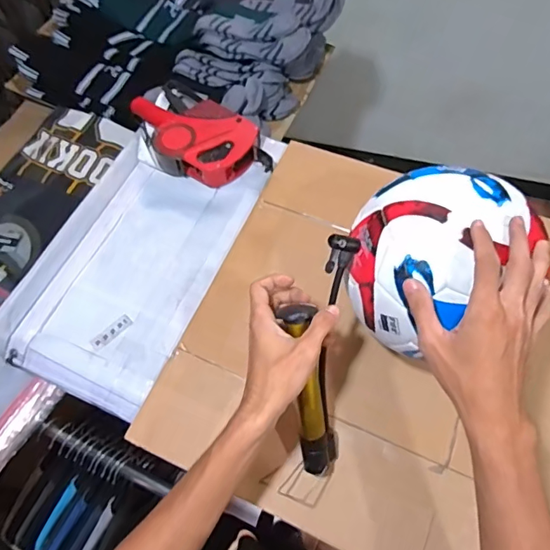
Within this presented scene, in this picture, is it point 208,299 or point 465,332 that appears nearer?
point 465,332

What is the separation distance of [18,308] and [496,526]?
2.054ft

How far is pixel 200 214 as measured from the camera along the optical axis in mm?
743

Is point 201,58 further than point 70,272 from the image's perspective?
Yes

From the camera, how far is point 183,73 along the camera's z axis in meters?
0.905

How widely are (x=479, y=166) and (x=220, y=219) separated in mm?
1394

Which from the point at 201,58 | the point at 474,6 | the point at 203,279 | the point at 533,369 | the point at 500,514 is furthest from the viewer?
the point at 474,6

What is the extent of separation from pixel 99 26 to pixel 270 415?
938 mm

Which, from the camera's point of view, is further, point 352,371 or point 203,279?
point 203,279

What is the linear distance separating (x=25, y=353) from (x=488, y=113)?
1.641 m

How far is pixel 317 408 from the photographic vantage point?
515 millimetres

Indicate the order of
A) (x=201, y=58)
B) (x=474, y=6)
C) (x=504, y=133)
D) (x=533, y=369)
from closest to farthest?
(x=533, y=369) < (x=201, y=58) < (x=474, y=6) < (x=504, y=133)

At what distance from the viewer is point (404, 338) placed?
0.489 meters

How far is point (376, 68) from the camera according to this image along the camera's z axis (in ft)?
5.448

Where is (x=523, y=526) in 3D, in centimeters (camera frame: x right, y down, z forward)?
(18.8, 19.0, 36.3)

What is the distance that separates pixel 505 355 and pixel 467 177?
0.607 ft

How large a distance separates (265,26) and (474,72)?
101.9cm

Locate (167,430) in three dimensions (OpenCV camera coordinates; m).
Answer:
(-0.136, 0.196, 0.606)

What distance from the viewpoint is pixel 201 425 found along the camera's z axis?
2.015 feet

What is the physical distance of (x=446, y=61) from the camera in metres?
1.608

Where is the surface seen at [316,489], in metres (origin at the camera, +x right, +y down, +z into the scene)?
(0.047, 0.244, 0.547)

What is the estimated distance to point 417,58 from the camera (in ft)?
5.294

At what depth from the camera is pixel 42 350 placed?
25.36 inches
